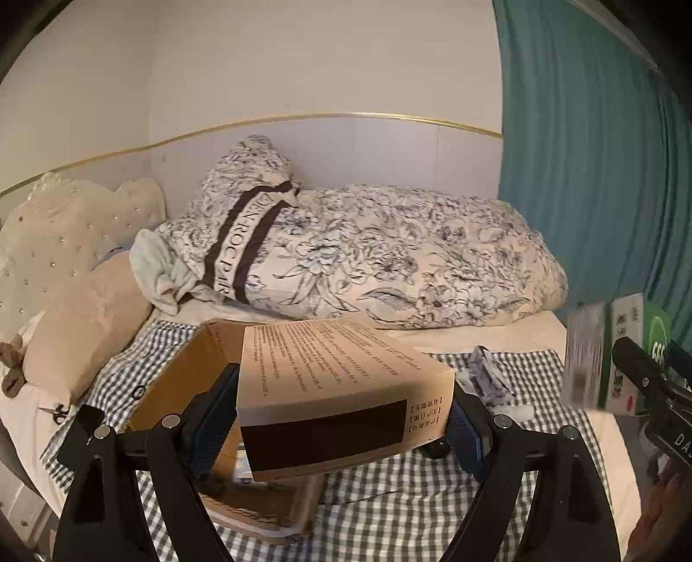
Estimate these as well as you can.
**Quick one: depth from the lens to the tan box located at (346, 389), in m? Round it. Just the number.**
0.08

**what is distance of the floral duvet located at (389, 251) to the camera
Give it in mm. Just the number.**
639

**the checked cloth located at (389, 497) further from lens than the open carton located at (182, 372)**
No.

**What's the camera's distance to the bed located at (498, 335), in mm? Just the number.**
598

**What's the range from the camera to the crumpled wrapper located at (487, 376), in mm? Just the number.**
428

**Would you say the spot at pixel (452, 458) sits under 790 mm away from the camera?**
Yes.

